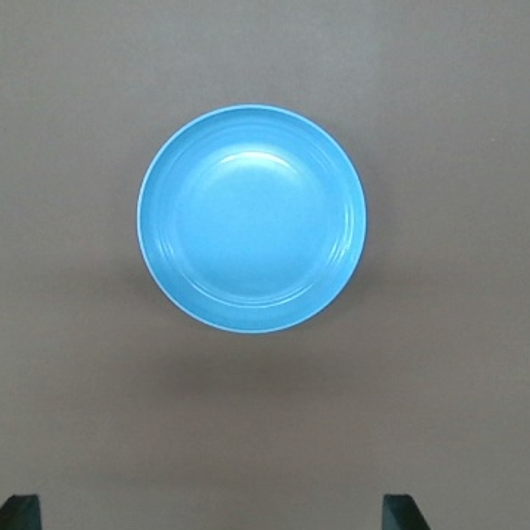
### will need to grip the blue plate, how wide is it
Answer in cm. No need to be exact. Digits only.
20

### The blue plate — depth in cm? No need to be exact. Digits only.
51

